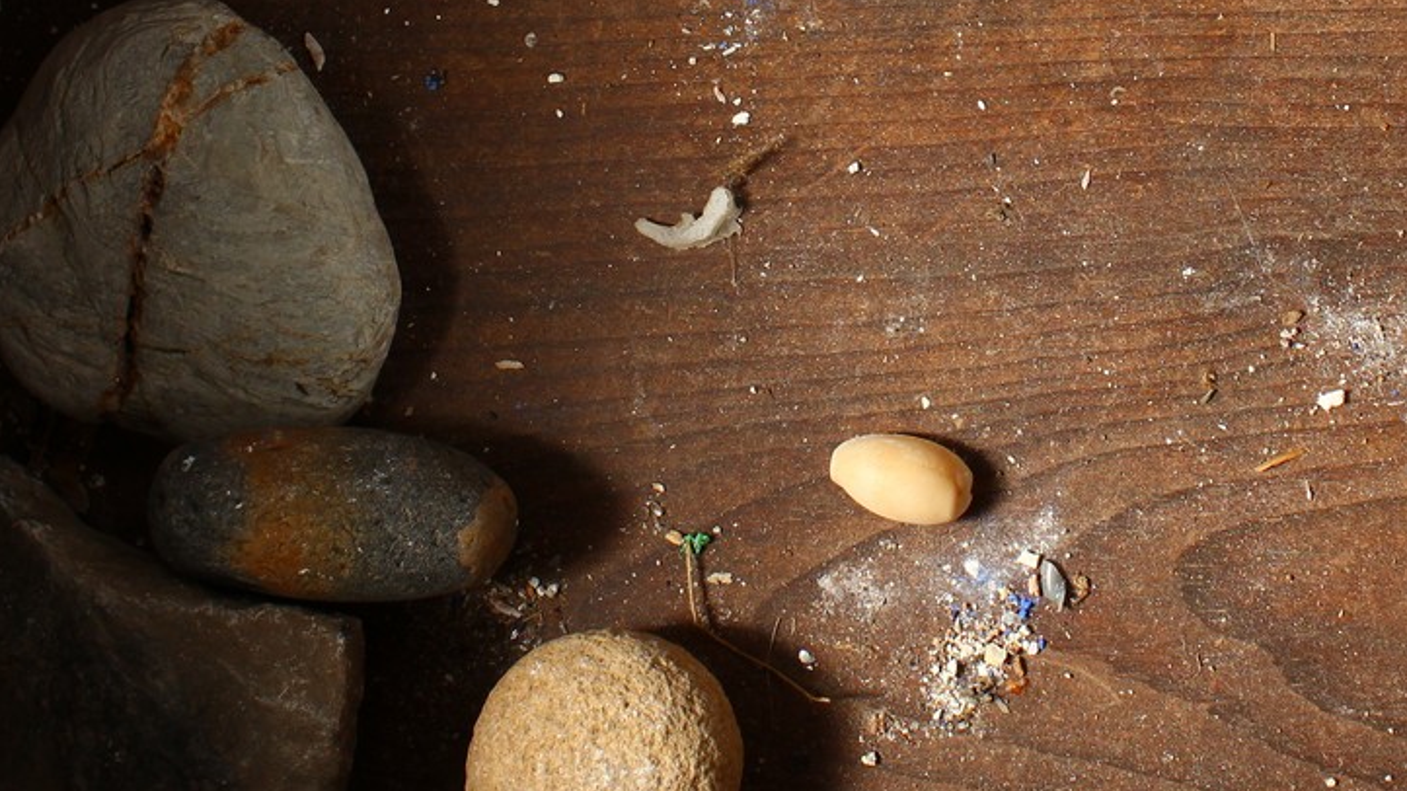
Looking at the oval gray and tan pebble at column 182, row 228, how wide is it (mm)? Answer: 58
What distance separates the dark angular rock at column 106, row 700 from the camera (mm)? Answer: 335
